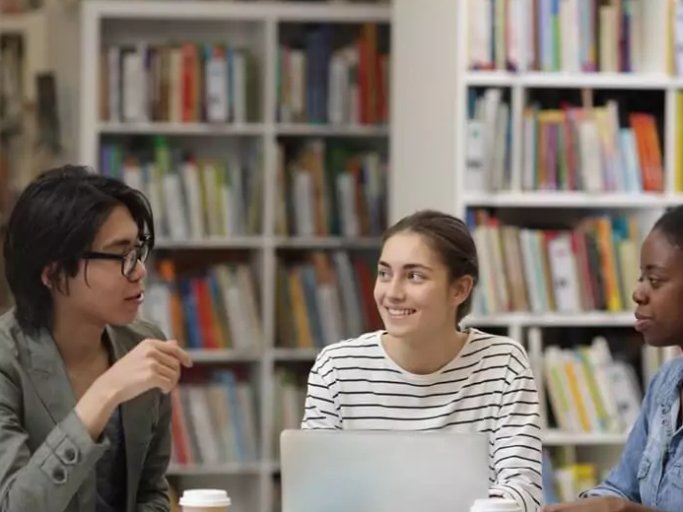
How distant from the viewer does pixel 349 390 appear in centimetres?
537

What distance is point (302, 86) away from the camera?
9901mm

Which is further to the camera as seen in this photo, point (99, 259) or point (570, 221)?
point (570, 221)

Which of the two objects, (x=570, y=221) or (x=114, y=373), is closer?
(x=114, y=373)

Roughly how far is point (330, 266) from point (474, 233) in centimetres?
180

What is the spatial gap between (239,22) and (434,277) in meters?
4.74

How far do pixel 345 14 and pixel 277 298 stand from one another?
1.01m

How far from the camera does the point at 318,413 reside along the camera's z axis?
540cm

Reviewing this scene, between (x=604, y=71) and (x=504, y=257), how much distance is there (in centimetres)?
62

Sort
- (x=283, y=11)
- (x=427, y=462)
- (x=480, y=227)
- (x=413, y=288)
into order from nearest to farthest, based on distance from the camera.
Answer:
(x=427, y=462)
(x=413, y=288)
(x=480, y=227)
(x=283, y=11)

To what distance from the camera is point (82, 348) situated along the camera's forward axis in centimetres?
534

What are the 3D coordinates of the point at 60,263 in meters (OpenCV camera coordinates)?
(-0.51, 0.01, 5.23)

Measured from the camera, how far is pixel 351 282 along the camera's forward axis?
998 centimetres

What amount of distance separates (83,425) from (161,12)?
4815mm

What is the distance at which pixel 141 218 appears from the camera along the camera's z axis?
541cm

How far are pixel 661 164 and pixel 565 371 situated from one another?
685 millimetres

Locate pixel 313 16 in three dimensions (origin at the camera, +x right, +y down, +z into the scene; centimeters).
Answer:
(-9, -82, 981)

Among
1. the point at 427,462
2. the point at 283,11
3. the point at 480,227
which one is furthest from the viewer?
the point at 283,11

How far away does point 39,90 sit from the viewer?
10.2 meters

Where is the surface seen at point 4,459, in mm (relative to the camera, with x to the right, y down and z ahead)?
(-575, 347, 4927)

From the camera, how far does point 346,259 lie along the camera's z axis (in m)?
9.96

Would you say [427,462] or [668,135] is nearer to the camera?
[427,462]

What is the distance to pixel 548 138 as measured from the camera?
27.3ft
